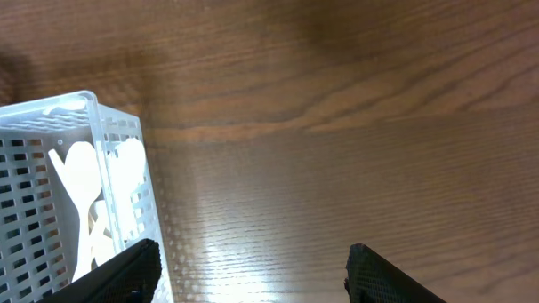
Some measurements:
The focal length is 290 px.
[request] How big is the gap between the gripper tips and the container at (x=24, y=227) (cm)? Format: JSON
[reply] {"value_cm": 26.8}
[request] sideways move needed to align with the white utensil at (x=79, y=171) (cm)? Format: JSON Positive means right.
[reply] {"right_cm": -17.0}
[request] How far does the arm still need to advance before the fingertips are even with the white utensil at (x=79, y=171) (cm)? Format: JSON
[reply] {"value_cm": 17.7}
